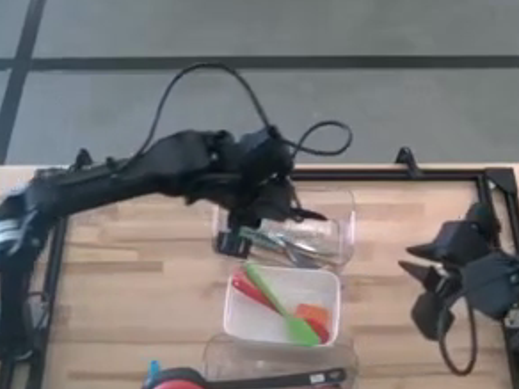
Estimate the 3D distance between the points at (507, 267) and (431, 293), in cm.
12.5
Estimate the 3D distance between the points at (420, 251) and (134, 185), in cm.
38.9
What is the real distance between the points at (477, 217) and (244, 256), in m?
0.33
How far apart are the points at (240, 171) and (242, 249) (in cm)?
15.3
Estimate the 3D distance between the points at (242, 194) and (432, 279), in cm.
28.1
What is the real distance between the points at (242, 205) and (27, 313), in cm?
40.6
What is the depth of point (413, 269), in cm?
75.7
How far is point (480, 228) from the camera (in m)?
0.72
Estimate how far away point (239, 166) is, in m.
0.74
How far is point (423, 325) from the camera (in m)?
0.69
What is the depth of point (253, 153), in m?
0.73
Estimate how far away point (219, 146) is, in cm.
73.9
